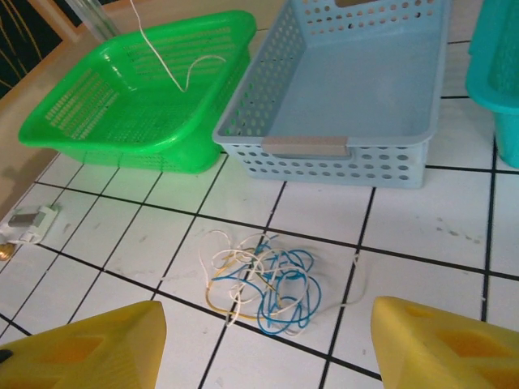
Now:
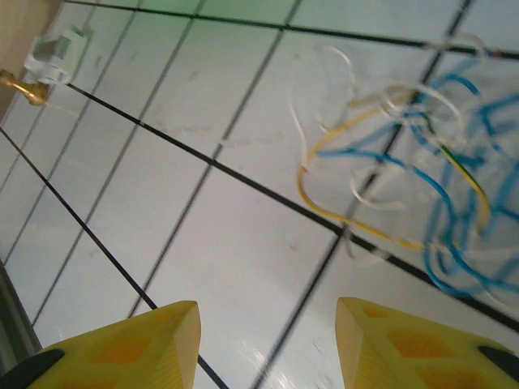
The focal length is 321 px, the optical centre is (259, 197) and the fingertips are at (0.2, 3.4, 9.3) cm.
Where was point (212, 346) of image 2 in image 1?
out of view
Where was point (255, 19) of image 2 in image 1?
[180, 209]
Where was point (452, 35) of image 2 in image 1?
[269, 224]
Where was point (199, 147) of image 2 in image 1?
[147, 283]
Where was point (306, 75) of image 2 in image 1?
[207, 241]
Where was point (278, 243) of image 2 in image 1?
[197, 332]
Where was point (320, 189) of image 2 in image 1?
[217, 299]
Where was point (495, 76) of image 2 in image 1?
[283, 241]
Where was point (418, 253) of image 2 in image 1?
[256, 320]
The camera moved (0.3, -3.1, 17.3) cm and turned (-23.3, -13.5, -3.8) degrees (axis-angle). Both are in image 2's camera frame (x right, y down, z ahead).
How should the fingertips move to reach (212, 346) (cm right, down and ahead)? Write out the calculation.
Same point in image 1: out of view, so can't triangulate
Depth ≈ 17.5 cm
Right of the camera = (x - centre x) * depth / focal length = (212 - 259) * 17.5 / 321 = -2.6 cm
Down from the camera = (y - centre y) * depth / focal length = (346 - 197) * 17.5 / 321 = 8.1 cm
Offset = (right, down, depth) - fingertips = (-2.6, 8.1, 17.5) - (0.2, 3.4, 9.3) = (-2.8, 4.7, 8.2) cm
If I closed now, would that point be between the fingertips? no
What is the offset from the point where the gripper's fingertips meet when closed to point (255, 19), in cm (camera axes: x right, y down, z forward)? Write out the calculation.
Same point in image 1: (180, 209)
Lens distortion: small
Without the rotation = (180, 209) rotated by (23.3, 13.5, 3.8) degrees = (259, 71)
Disparity in y = 71 - 19 = 52 px
Pixels from centre = 71 - 197 = -126 px
Depth = (focal length * move down - pixels from centre * move ahead) / disparity = (321 * (-3.1) - (-126) * 17.3) / 52 = (-995.1 - (-2179.8)) / 52 = 1184.7 / 52 = 22.8 cm
Right of the camera = (x - centre x) * depth / focal length = (255 - 259) * 22.8 / 321 = -0.3 cm
Down from the camera = (y - centre y) * depth / focal length = (19 - 197) * 22.8 / 321 = -12.6 cm
Offset = (right, down, depth) - fingertips = (-0.3, -12.6, 22.8) - (0.2, 3.4, 9.3) = (-0.5, -16.0, 13.5) cm
If I closed now, would that point be between the fingertips? no
